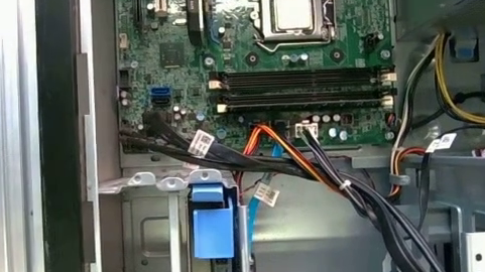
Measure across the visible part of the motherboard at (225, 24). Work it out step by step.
Actual size ~ 24.5 cm
Opposite edges: (117, 26), (389, 21)
Apparent size = sqrt((389 - 117)**2 + (26 - 21)**2) = 272 px
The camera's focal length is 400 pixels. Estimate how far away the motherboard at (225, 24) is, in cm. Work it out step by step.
Depth = focal length * actual size / apparent size = 400 * 24.5 / 272 = 36.0 cm
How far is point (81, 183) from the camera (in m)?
0.201
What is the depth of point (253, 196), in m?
0.317
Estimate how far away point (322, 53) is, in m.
0.356
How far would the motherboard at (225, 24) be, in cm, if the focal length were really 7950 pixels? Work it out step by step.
Depth = focal length * actual size / apparent size = 7950 * 24.5 / 272 = 716.1 cm
